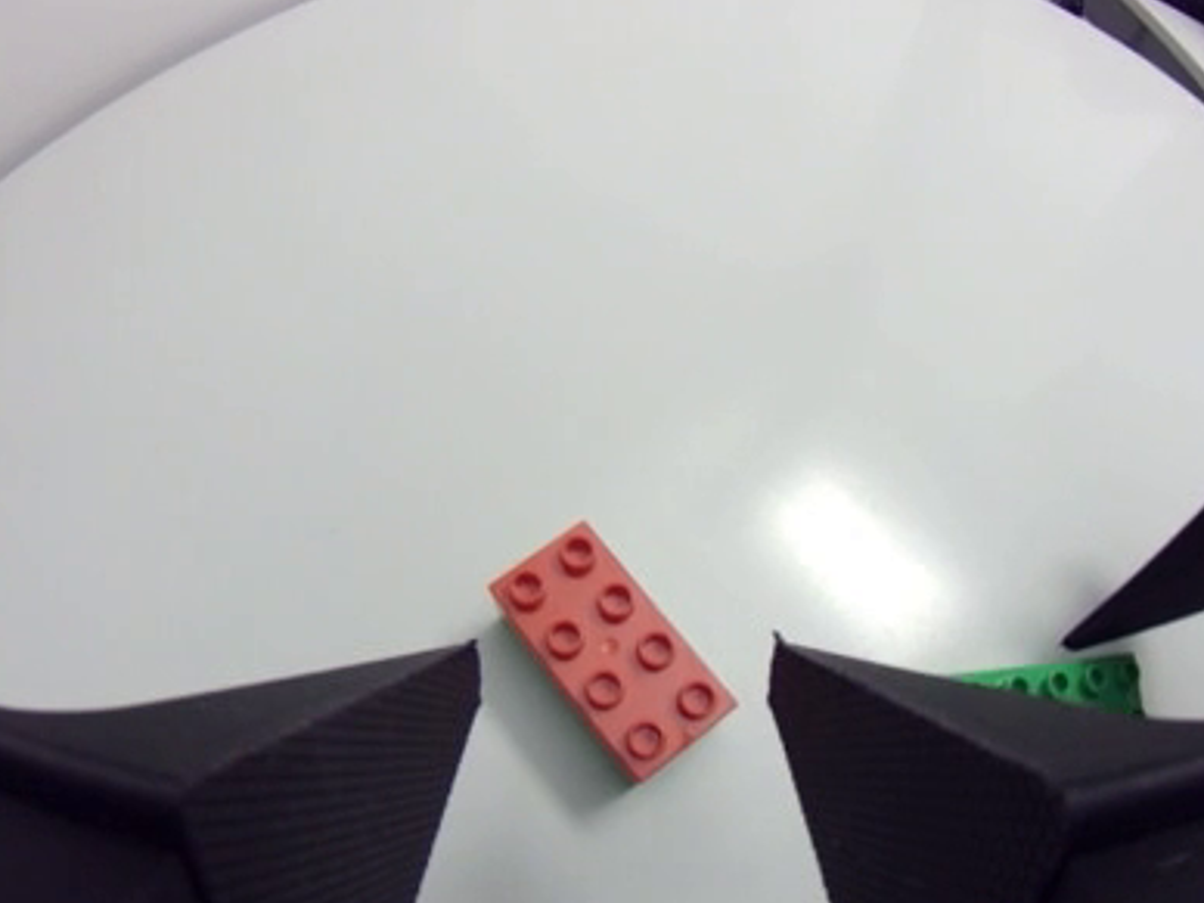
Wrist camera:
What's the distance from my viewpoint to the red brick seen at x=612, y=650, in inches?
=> 6.8 in.
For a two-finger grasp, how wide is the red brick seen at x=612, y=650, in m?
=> The red brick seen at x=612, y=650: about 0.032 m.
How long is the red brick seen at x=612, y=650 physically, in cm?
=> About 6.3 cm, I think.
